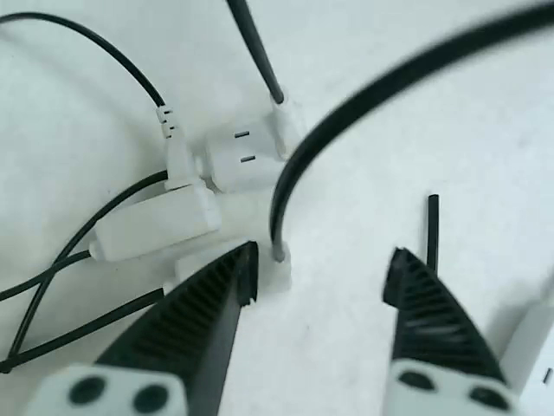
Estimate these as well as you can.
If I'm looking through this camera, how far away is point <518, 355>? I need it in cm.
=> I'd estimate 17.2 cm.
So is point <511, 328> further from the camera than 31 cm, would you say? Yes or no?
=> No
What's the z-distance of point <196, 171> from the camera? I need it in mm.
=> I'd estimate 176 mm.
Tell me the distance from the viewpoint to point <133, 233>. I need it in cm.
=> It's roughly 16.6 cm from the lens.
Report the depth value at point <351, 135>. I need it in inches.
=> Close to 7.8 in.
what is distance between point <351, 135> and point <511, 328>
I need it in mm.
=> About 117 mm apart.
